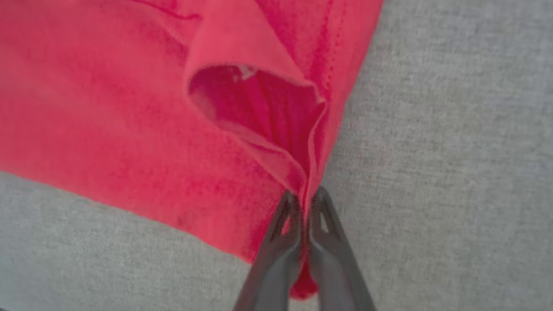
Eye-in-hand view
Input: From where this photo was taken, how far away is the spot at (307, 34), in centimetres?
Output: about 8.7 cm
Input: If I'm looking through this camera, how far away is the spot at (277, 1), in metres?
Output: about 0.087 m
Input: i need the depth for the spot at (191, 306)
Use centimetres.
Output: about 12.9 cm
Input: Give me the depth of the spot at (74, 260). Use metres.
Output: about 0.139 m
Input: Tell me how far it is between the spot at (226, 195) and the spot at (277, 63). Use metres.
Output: about 0.053 m
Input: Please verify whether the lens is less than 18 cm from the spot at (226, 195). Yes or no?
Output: yes
